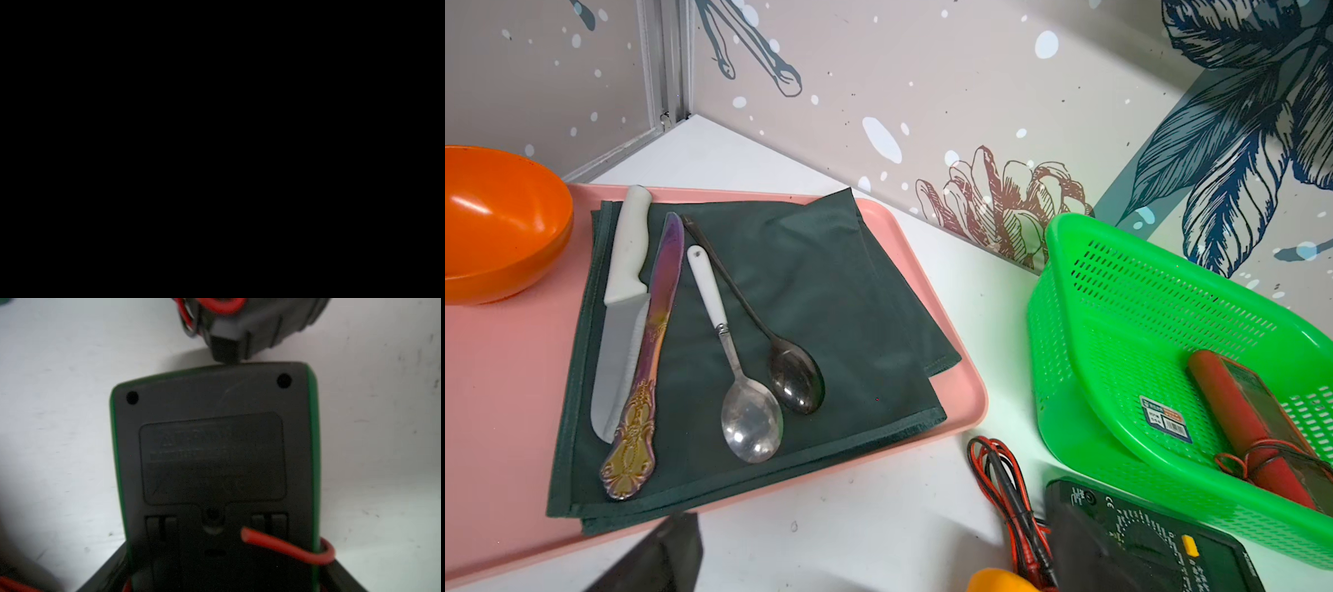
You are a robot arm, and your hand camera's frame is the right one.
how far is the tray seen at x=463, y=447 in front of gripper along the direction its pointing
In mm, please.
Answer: 84 mm.
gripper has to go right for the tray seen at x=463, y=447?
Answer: No.
